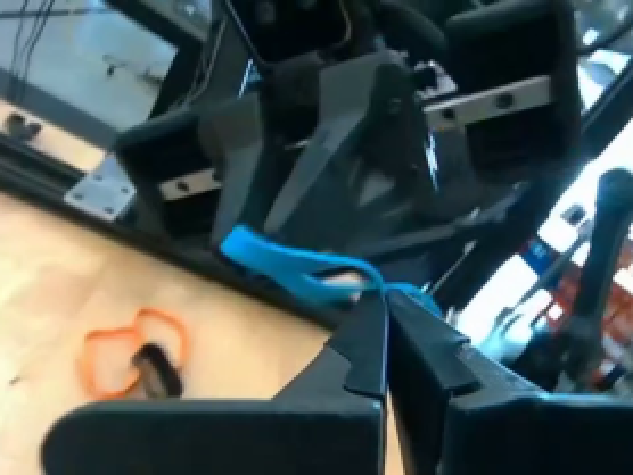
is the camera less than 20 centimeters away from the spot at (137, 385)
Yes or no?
No.
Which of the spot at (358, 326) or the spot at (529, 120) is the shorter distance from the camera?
spot at (358, 326)
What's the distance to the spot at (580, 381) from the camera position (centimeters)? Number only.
60
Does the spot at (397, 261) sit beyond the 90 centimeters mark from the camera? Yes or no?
No.
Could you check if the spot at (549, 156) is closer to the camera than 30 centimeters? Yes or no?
Yes.
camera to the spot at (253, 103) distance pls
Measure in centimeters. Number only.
16
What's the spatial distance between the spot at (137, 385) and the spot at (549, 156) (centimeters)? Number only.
32
